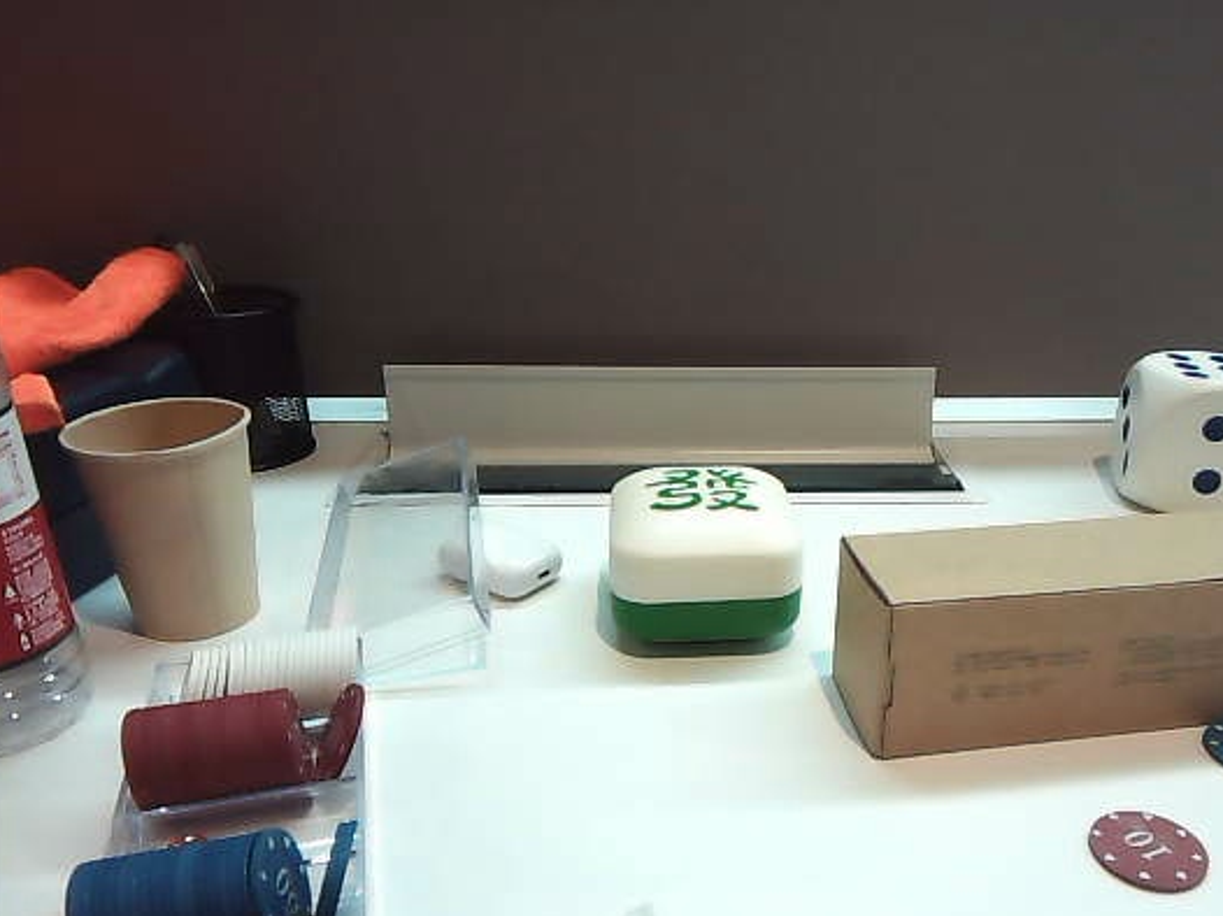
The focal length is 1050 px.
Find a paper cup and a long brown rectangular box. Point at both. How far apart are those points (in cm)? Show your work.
Paper cup: pixel (161, 463), depth: about 43.9 cm
Long brown rectangular box: pixel (984, 638), depth: about 39.3 cm
Offset across the image: about 33.8 cm
Depth offset = 43.9 - 39.3 = 4.6 cm
Total distance = sqrt(offset across the image^2 + depth offset^2) = sqrt(33.8^2 + 4.6^2) = 34.1 cm
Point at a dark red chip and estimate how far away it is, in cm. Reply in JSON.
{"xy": [1138, 847], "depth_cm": 36.1}
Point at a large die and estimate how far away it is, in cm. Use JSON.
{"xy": [1200, 435], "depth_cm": 60.5}
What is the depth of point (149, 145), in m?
0.649
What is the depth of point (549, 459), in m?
0.701
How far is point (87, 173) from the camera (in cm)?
65.4
